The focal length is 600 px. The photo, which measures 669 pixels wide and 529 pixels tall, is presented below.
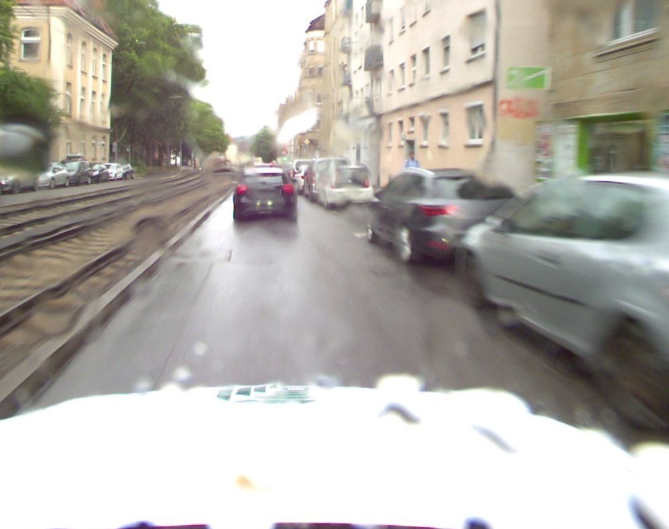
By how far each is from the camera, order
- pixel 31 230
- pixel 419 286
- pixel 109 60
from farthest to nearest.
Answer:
pixel 109 60
pixel 31 230
pixel 419 286

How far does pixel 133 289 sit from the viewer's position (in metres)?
6.92

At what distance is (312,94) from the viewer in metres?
75.7

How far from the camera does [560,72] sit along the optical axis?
13764 millimetres

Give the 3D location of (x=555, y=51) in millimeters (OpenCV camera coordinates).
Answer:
(5015, -4881, 13917)

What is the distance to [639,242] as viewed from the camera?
3876 millimetres

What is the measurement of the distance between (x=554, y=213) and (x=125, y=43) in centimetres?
6615

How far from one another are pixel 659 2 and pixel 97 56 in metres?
54.3

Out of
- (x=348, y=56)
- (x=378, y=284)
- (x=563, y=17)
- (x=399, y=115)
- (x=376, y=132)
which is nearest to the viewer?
(x=378, y=284)

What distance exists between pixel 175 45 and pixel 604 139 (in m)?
63.4

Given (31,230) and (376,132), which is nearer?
(31,230)

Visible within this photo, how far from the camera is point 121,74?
6553 cm

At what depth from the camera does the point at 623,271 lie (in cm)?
388

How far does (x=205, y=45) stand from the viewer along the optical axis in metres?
72.5

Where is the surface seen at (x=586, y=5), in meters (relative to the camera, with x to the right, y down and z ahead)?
(5.21, -5.38, 12.53)

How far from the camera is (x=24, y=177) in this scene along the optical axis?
89.8 feet

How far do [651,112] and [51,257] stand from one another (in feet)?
34.5

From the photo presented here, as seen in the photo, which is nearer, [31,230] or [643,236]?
[643,236]

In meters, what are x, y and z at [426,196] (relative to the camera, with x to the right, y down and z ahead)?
(1.25, -0.98, 8.67)

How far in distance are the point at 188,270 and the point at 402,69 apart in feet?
76.2

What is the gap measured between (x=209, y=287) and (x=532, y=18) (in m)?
13.9

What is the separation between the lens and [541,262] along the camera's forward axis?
484 centimetres

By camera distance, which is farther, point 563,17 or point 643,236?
point 563,17
